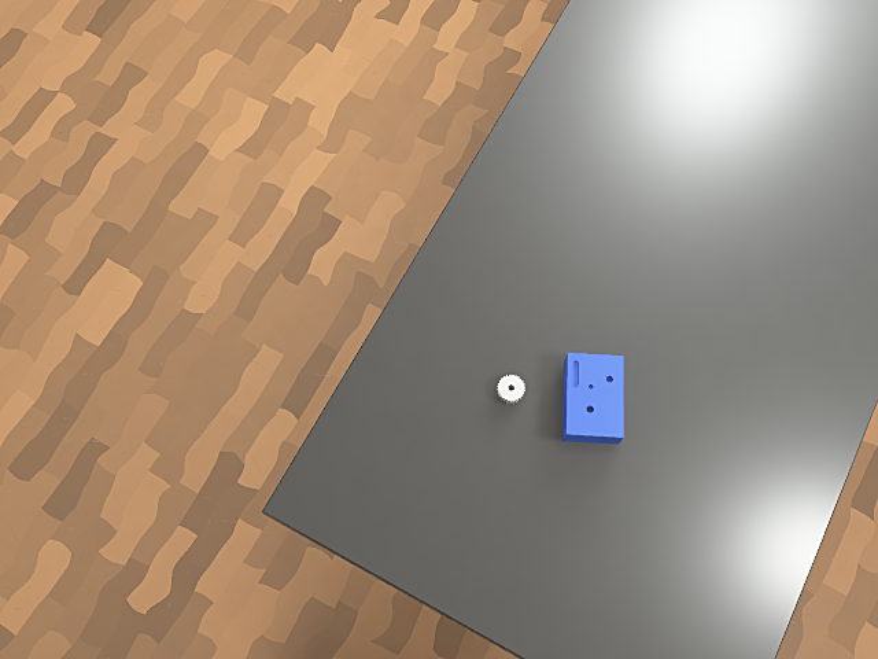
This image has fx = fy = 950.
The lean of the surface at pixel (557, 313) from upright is 90°.
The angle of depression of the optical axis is 70°.
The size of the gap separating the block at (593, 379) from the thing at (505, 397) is 5 cm.
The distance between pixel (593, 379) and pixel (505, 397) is 11 cm.
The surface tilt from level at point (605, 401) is 0°.
